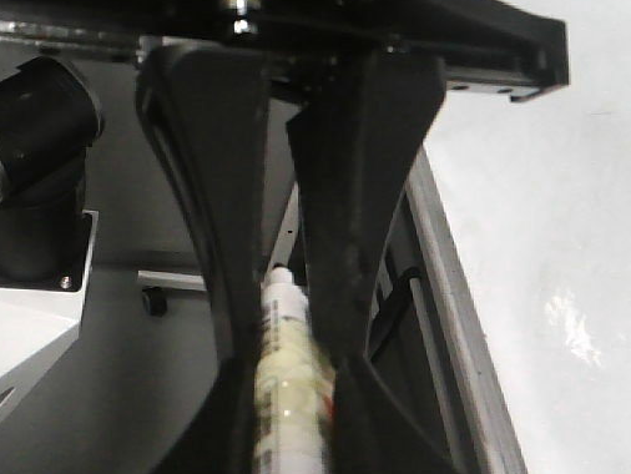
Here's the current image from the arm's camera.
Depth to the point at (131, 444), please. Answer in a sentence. The distance between the lens and the point at (131, 444) is 117.0 centimeters.
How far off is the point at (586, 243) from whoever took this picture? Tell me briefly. The scene depth at the point at (586, 243) is 37.6 centimeters.
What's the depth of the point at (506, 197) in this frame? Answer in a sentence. From the look of it, the point at (506, 197) is 42.8 centimeters from the camera.
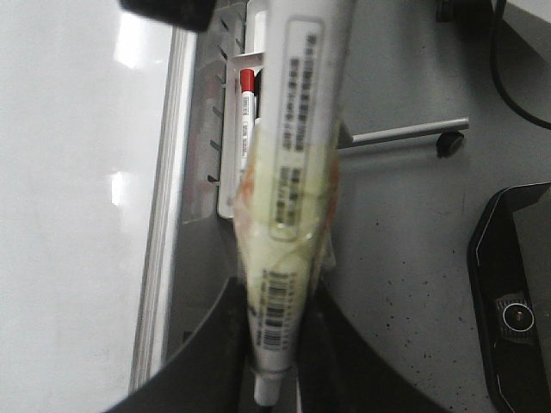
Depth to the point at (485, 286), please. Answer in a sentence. The distance between the lens and the point at (485, 286) is 85.1 centimeters.
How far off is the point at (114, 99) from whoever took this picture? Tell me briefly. The scene depth at the point at (114, 99) is 30.6 centimeters.
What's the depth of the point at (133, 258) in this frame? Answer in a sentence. From the look of it, the point at (133, 258) is 28.1 centimeters from the camera.
